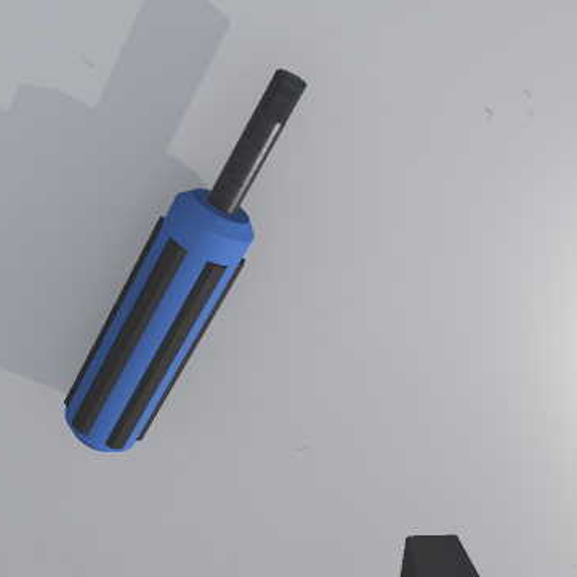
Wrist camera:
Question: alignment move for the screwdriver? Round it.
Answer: 0 cm left and 1 cm up

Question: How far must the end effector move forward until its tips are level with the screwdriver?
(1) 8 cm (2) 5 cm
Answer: (1) 8 cm

